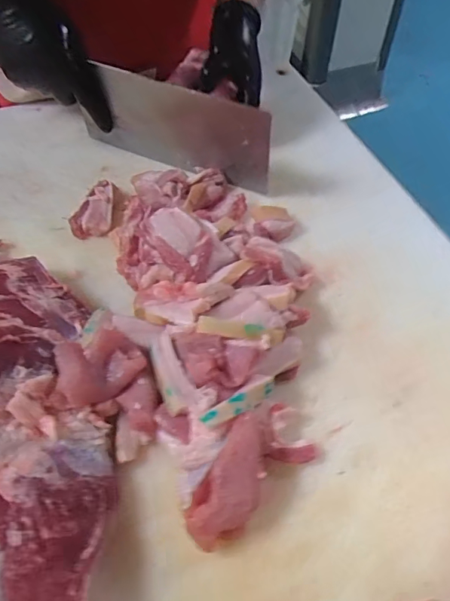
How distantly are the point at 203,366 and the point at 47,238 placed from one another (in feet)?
0.785

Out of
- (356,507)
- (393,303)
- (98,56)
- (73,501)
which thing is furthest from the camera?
(98,56)

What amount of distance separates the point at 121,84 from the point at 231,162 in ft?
0.448

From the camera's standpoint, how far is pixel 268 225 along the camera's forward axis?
48.2 centimetres

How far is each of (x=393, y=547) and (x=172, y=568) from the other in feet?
0.472

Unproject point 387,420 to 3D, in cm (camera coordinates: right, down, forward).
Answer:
(12.5, 9.2, 37.6)

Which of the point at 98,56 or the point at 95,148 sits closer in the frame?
the point at 95,148

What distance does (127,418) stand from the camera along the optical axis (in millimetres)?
353

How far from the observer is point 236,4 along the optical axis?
51.6 centimetres

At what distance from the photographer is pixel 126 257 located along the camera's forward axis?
0.447m

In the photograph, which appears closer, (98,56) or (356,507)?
(356,507)

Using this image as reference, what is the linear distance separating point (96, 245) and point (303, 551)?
0.325 m

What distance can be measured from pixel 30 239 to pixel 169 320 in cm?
19.6

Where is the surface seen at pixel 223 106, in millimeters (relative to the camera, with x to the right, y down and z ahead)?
(-1, -181, 457)

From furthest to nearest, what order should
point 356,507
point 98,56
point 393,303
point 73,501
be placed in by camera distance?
point 98,56 → point 393,303 → point 356,507 → point 73,501

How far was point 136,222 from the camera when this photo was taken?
45.1 cm

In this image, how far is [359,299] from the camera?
1.480 ft

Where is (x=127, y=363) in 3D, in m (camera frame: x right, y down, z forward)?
(-0.071, 0.045, 0.357)

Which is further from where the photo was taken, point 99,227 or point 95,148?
point 95,148

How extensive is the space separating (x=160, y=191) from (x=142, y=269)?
0.105 m

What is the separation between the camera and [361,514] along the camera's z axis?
0.333 meters

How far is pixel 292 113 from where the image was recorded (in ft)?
2.045

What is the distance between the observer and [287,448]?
1.162ft
